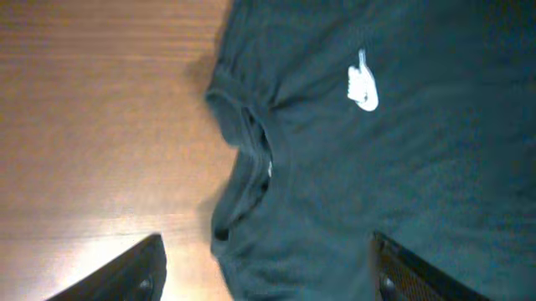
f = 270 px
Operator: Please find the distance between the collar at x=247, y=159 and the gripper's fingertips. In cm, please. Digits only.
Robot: 16.3
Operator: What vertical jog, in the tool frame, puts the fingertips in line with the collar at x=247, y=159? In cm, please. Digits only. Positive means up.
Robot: -4.7
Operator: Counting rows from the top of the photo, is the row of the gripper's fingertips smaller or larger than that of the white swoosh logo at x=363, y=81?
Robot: larger
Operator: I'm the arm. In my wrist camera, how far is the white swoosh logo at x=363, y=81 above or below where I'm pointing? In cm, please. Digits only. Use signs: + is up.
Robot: 2.1
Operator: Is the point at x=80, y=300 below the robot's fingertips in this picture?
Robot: yes
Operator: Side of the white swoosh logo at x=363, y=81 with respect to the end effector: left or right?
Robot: right
